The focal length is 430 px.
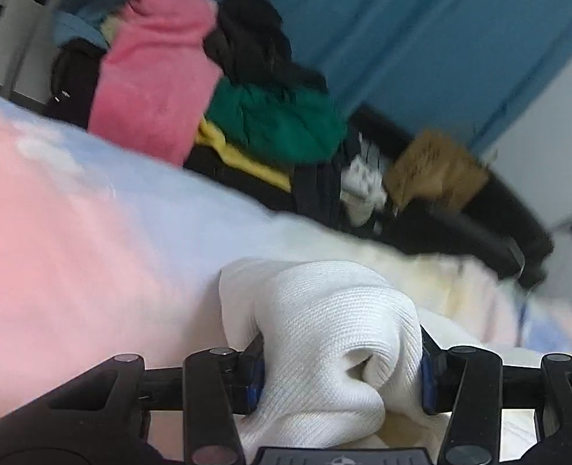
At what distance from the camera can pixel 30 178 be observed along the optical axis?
32.8 cm

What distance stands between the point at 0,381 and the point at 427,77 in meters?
1.63

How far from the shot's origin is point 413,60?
146.9cm

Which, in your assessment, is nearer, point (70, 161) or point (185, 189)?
point (70, 161)

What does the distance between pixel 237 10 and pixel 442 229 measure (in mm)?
863

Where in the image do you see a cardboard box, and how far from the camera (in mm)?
(432,165), 1378 mm

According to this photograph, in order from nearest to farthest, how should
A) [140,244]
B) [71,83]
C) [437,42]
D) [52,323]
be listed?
[52,323] → [140,244] → [71,83] → [437,42]

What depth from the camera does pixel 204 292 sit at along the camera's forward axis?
37.6cm

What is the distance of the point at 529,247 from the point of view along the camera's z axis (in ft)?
4.29

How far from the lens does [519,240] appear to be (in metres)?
1.34

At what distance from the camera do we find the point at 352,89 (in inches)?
59.39

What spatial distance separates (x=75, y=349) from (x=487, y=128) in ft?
5.89

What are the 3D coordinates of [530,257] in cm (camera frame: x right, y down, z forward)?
(81.6, 8.6, 130.7)

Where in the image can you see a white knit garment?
[328,321]

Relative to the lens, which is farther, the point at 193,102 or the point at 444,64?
the point at 444,64

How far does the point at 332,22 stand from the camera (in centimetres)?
136.0

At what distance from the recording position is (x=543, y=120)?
1474mm

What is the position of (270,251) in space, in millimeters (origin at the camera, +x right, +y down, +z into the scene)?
(-17, 21, 476)

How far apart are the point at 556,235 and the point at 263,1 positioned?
1.26 metres
